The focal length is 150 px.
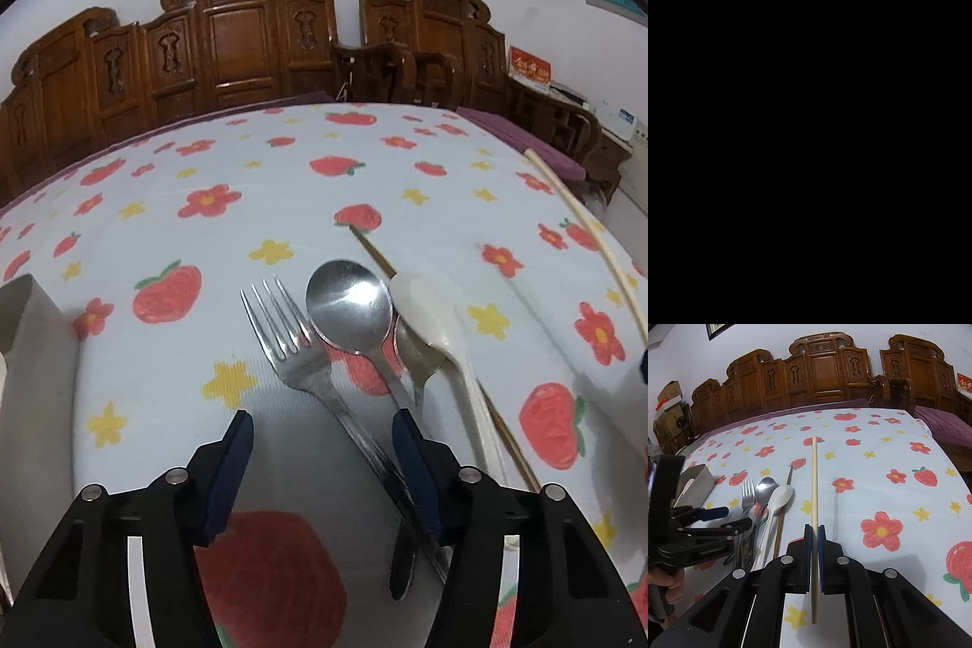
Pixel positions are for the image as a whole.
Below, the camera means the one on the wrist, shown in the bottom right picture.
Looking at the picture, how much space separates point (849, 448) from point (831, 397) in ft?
3.159

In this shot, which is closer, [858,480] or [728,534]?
[728,534]

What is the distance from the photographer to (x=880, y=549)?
153mm

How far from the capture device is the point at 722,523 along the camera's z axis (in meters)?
0.231

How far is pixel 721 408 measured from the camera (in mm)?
1322

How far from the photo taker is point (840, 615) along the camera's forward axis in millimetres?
109

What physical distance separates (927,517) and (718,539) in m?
0.258

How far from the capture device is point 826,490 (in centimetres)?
23.8

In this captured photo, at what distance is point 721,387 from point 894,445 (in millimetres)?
1744

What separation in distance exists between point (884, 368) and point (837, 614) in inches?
53.92

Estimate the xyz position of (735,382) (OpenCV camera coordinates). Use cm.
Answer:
(-74.0, -103.4, 114.2)

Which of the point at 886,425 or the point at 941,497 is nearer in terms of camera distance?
the point at 941,497

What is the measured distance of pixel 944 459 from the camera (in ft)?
0.777

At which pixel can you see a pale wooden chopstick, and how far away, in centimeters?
(814, 473), 15.5 centimeters

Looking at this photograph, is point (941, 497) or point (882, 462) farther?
point (882, 462)

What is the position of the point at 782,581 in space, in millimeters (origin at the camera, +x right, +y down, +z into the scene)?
(-14, 47, 64)

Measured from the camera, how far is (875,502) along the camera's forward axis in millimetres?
203

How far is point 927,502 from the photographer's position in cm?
17.9

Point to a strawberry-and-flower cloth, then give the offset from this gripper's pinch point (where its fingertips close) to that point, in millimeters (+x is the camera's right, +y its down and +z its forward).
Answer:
(890, 473), offset (133, -64, 111)
